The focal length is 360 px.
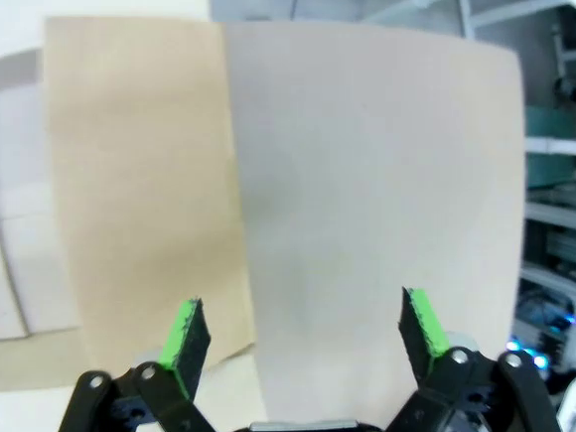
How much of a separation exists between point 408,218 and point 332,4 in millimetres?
1073

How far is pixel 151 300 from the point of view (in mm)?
208

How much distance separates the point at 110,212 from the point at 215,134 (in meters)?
0.080

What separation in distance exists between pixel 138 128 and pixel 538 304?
2020 millimetres

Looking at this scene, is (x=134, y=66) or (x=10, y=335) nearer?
(x=134, y=66)

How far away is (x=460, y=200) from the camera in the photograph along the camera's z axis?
0.440 meters

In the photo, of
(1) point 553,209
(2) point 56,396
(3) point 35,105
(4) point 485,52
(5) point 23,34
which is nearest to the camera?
(5) point 23,34

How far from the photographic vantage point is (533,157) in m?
1.389

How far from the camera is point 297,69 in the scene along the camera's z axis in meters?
0.342

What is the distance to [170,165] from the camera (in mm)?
205

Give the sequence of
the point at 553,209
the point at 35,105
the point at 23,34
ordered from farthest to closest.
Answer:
the point at 553,209, the point at 35,105, the point at 23,34

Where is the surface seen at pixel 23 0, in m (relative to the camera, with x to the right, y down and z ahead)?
(-0.185, -0.151, 0.169)

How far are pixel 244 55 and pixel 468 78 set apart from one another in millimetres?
296

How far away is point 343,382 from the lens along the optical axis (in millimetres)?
431

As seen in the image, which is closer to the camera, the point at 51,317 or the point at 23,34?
the point at 23,34

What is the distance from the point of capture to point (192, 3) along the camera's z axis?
0.697 ft

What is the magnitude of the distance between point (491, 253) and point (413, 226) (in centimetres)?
16.8

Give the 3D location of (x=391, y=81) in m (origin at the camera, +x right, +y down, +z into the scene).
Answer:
(0.117, -0.152, 0.379)

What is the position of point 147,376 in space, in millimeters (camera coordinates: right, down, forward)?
(-41, 47, 93)

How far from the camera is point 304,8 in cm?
113.3

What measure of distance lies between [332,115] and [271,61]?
0.084 m

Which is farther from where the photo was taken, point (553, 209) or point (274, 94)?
point (553, 209)

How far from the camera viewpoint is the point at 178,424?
0.248ft
